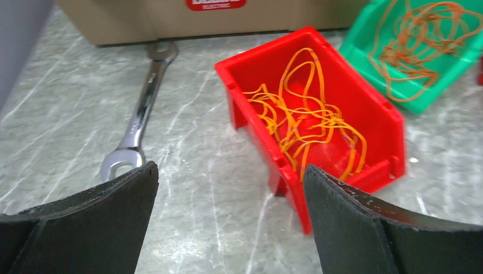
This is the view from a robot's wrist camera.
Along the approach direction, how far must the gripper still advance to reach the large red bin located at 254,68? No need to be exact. 15 centimetres.
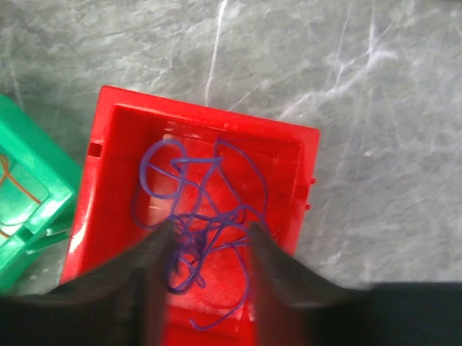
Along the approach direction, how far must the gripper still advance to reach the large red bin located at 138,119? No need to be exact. 7 centimetres.
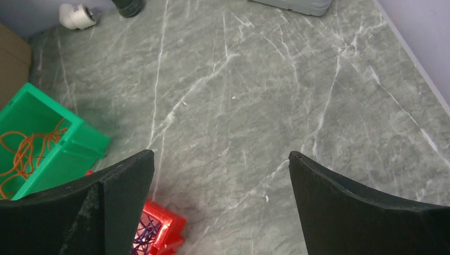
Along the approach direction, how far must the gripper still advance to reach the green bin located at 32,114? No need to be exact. 15 centimetres.
